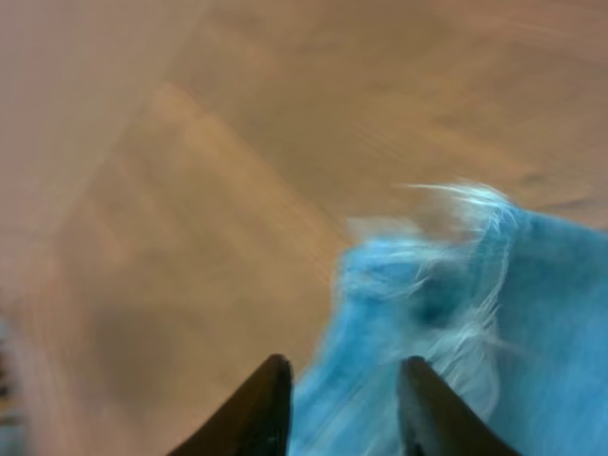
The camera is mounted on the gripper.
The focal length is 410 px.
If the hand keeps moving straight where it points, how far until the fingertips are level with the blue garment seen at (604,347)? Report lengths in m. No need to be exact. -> About 0.11 metres
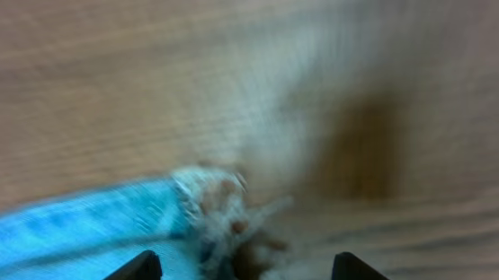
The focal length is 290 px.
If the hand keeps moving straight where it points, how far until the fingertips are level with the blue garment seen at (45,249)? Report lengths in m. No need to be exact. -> About 0.05 metres
